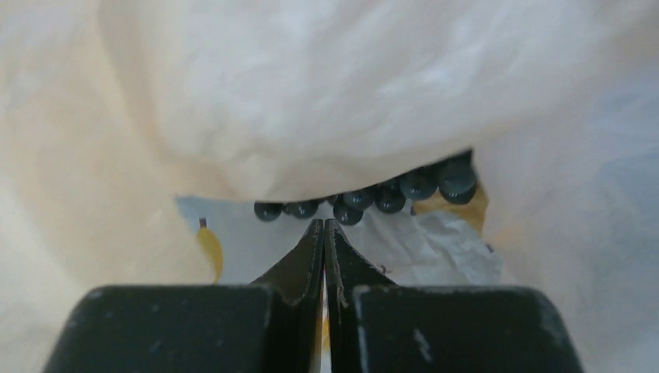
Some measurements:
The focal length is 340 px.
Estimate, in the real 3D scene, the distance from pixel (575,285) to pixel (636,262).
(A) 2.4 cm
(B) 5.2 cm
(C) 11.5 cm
A

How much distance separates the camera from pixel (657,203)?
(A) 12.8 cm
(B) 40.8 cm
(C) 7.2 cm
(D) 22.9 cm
A

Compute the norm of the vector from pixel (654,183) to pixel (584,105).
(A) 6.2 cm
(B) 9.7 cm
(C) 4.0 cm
C

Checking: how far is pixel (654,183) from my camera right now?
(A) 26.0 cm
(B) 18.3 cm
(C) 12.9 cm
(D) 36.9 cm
C

